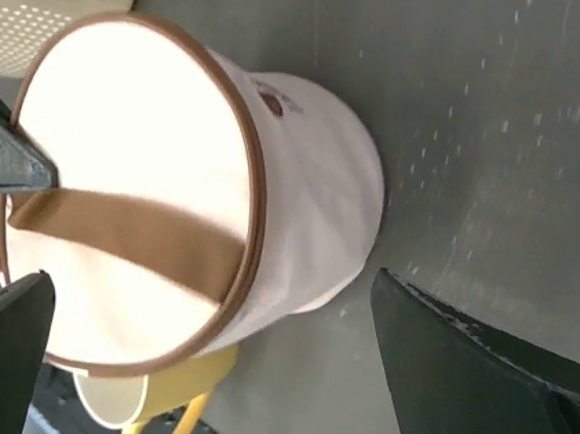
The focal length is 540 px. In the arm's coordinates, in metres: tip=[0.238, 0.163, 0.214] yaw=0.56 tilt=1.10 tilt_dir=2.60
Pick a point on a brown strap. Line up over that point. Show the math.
Brown strap: pixel (150, 234)
Where the gripper would land: (459, 259)
Offset right in the image ≈ -0.075 m
Offset up in the image ≈ 0.013 m
Image right, in the arm's axes = (cos(yaw), sin(yaw)) = (cos(0.56), sin(0.56)) = (0.847, 0.531)
Image up, in the arm's axes = (-sin(yaw), cos(yaw)) = (-0.531, 0.847)
Move = offset right * image right + offset up * image up = -0.075 * (0.847, 0.531) + 0.013 * (-0.531, 0.847) = (-0.070, -0.029) m
Target = tip + move = (0.238, 0.163) + (-0.070, -0.029) = (0.168, 0.134) m
Length of the move = sqrt((-0.070)^2 + (-0.029)^2) = 0.076 m
Lined up already (within 0.02 m)? 0.076 >= 0.02, so no
